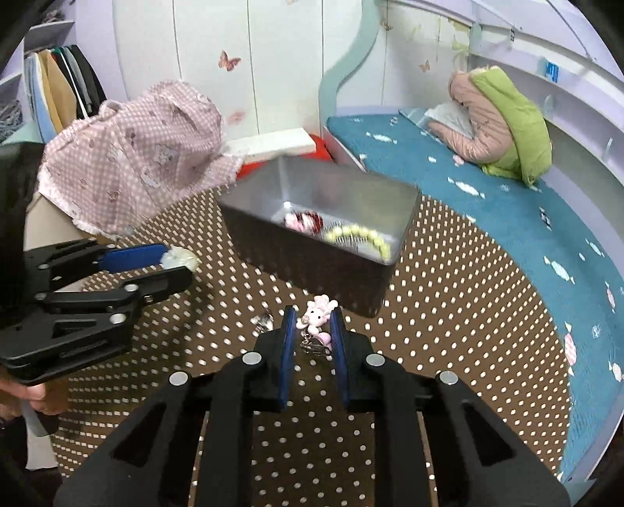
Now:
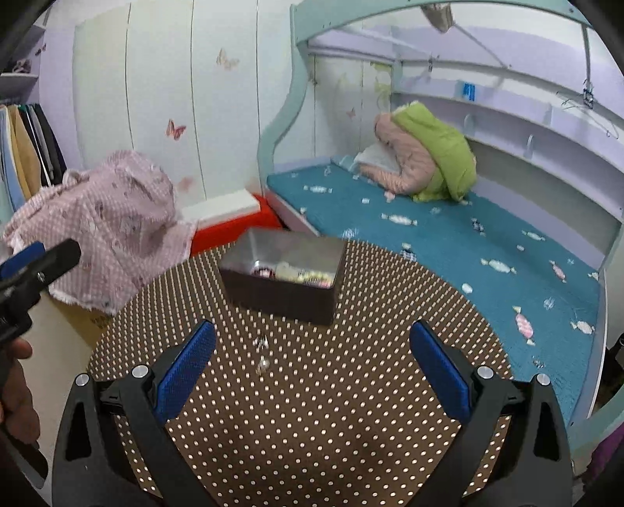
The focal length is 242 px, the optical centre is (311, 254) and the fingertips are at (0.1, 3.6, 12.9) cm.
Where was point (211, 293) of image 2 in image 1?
[217, 238]
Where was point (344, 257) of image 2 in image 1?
[411, 216]
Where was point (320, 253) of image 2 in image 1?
[379, 205]
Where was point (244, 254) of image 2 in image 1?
[267, 187]
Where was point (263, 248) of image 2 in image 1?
[299, 182]
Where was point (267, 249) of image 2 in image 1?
[303, 185]
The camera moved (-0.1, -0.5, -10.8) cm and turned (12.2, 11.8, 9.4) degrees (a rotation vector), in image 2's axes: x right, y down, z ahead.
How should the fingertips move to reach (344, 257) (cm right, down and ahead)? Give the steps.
In image 1: (411, 216)
Lens distortion: too large to triangulate
Depth by eye: about 29.6 cm
Right of the camera = (x - centre x) * depth / focal length = (344 - 311) * 29.6 / 242 = 4.0 cm
Down from the camera = (y - centre y) * depth / focal length = (257 - 254) * 29.6 / 242 = 0.4 cm
Offset = (right, down, depth) - fingertips = (4.0, 0.4, 29.6) - (0.1, 3.6, 12.9) = (3.9, -3.2, 16.7) cm
Between the fingers? no
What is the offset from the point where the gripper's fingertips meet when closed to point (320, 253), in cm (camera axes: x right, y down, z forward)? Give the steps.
In image 1: (379, 205)
Lens distortion: small
Without the rotation = (379, 205) rotated by (-12.2, -11.8, -9.4) degrees = (322, 252)
Shift in x = 322 - 320 = 2 px, too small to triangulate
Depth by eye: about 33.7 cm
Right of the camera = (x - centre x) * depth / focal length = (320 - 311) * 33.7 / 242 = 1.3 cm
Down from the camera = (y - centre y) * depth / focal length = (253 - 254) * 33.7 / 242 = -0.1 cm
Offset = (right, down, depth) - fingertips = (1.3, -0.1, 33.7) - (0.1, 3.6, 12.9) = (1.2, -3.7, 20.8) cm
Between the fingers? no
